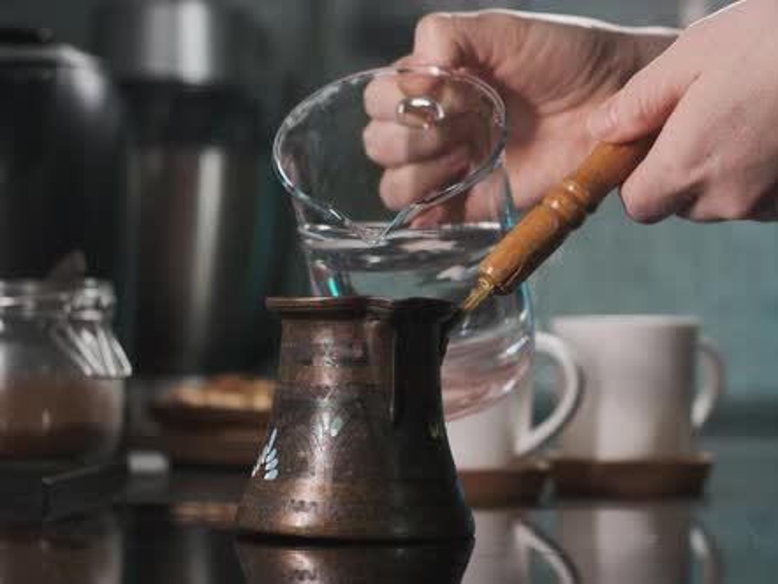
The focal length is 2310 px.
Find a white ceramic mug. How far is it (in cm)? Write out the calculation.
Location: (639, 386)
Edges: (564, 456), (699, 326)
Apparent size = √((699 − 564)² + (456 − 326)²) = 187 px
True size ≈ 9.8 cm
Depth = focal length × true size / apparent size = 2310 × 9.8 / 187 = 121.1 cm
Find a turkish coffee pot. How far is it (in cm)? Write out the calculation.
Location: (358, 426)
Edges: (351, 539), (366, 298)
Apparent size = √((366 − 351)² + (539 − 298)²) = 241 px
True size ≈ 9.2 cm
Depth = focal length × true size / apparent size = 2310 × 9.2 / 241 = 88.2 cm
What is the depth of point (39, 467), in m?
1.030
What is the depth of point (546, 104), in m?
1.098
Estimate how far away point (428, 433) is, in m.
0.883
